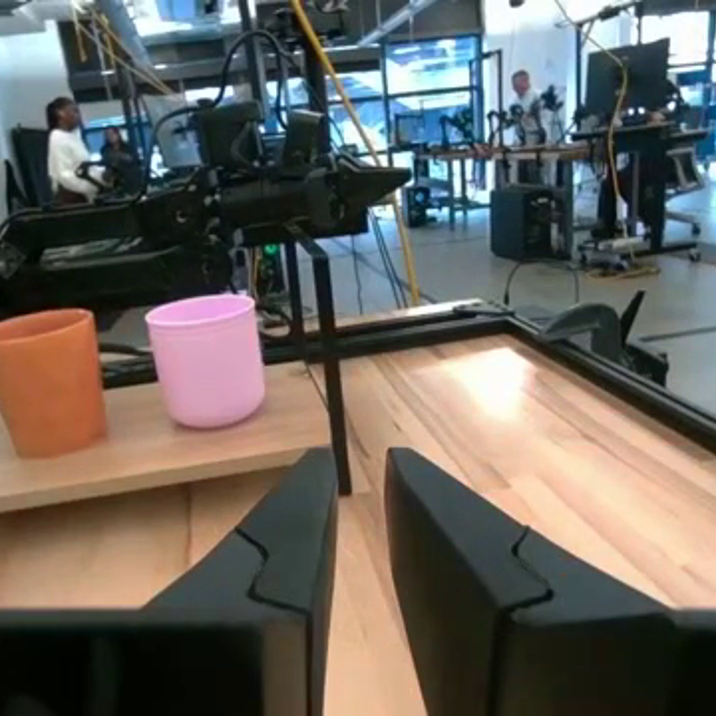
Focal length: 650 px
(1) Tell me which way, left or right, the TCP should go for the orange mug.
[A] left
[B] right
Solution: A
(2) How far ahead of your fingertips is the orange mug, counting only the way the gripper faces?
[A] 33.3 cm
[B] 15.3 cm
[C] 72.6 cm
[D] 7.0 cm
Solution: A
